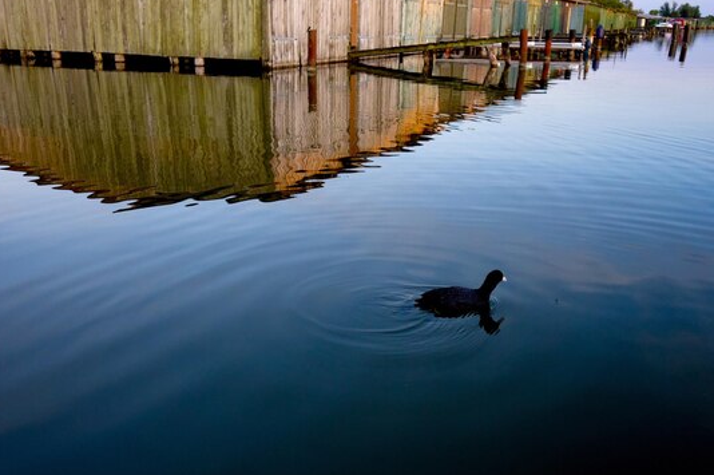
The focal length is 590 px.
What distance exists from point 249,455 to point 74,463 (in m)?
0.96

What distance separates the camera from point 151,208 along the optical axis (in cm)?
746

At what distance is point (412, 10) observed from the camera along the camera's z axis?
102 ft

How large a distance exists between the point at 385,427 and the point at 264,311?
5.83 ft

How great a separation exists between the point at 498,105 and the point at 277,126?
7.35 metres

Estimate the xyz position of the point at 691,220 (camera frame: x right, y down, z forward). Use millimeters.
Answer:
(4197, -216, 7566)

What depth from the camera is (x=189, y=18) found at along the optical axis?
900 inches

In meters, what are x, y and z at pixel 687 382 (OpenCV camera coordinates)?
(2.30, 1.01, 4.19)

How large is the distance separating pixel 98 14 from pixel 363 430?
85.5 ft

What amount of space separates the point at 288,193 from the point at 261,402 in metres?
4.75

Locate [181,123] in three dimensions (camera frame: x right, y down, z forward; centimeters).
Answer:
(-387, -250, 1300)

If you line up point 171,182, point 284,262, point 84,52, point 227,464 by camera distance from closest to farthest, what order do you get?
point 227,464, point 284,262, point 171,182, point 84,52

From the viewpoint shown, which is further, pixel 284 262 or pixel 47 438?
pixel 284 262

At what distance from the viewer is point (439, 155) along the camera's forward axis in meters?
10.7

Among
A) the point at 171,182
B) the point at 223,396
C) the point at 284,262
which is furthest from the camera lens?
the point at 171,182

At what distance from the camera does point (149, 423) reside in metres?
3.57

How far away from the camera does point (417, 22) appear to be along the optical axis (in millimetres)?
31779

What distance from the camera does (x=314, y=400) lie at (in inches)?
151

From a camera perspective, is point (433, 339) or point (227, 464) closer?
point (227, 464)

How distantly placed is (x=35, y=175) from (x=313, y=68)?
15.7m

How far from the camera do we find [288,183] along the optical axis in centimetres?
874

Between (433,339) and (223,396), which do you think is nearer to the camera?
(223,396)

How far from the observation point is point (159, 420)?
3.60m
